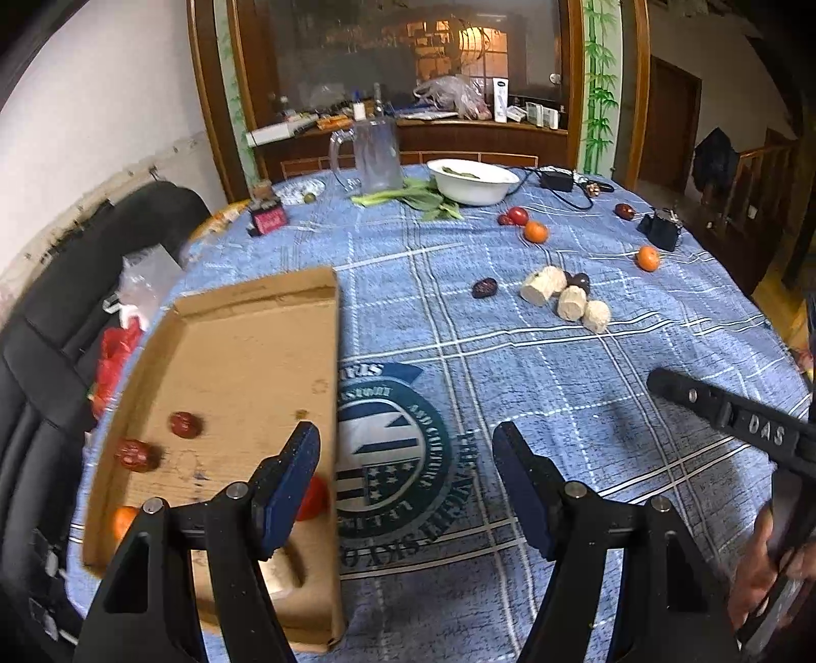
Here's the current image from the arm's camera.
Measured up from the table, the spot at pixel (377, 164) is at 0.067 meters.
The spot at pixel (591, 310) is 0.018 meters above the table.
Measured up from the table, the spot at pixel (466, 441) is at 0.000 meters.
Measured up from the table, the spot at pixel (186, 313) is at 0.019 meters.
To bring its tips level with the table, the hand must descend 0.072 meters.
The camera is 0.190 meters above the table.
